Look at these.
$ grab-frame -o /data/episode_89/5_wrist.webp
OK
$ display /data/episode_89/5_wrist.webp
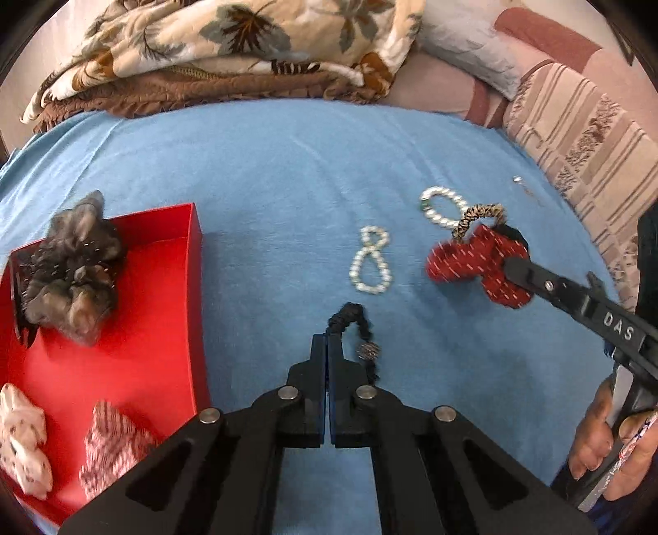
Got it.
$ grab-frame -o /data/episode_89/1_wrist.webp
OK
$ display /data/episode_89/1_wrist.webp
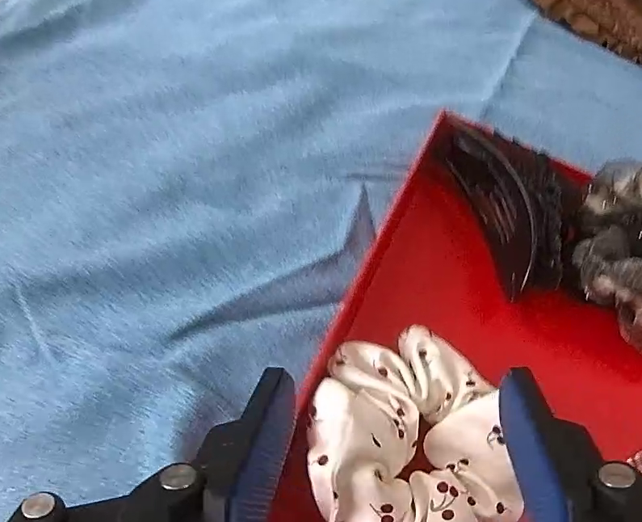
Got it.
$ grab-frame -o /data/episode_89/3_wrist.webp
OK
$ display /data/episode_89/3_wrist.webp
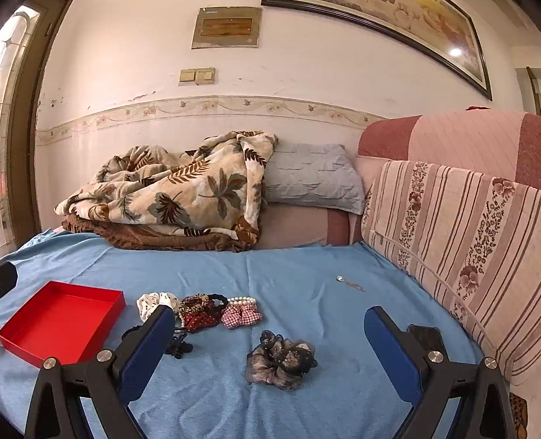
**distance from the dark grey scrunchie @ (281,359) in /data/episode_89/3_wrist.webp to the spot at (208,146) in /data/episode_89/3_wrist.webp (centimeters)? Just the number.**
81.2

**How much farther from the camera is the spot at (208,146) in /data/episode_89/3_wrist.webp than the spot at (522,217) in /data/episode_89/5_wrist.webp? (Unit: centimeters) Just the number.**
56.7

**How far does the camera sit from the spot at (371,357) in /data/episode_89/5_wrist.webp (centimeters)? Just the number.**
15.1

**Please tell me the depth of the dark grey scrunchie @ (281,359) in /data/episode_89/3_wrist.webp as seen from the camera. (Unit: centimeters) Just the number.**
25.8

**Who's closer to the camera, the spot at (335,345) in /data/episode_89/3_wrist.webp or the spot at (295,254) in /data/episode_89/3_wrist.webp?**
spot at (335,345) in /data/episode_89/3_wrist.webp

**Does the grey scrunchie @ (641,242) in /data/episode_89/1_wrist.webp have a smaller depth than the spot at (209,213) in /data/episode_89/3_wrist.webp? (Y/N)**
Y.

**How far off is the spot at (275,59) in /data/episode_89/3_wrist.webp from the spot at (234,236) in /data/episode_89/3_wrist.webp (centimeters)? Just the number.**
84.6

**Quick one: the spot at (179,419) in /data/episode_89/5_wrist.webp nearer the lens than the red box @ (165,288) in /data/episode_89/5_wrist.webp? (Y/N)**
Y.

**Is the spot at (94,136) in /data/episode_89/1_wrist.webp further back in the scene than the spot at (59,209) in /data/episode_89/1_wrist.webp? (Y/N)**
Y.

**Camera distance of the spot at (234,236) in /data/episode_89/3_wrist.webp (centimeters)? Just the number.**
72.4

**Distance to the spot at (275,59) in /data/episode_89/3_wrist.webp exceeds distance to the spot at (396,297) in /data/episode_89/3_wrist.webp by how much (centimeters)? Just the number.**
42.7

